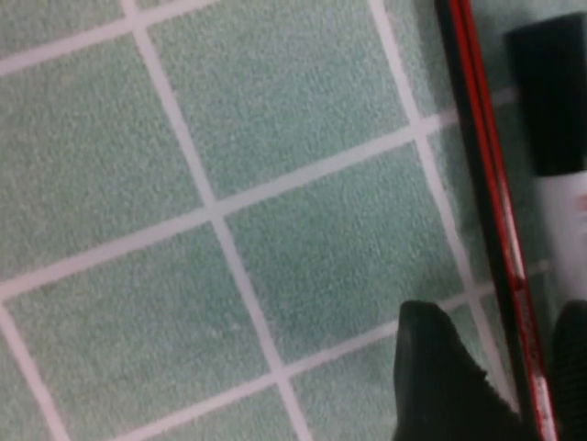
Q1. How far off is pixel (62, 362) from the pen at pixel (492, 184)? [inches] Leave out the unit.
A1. 3.7

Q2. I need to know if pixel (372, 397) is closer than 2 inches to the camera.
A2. Nope.

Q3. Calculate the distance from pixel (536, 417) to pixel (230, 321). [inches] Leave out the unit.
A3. 2.8

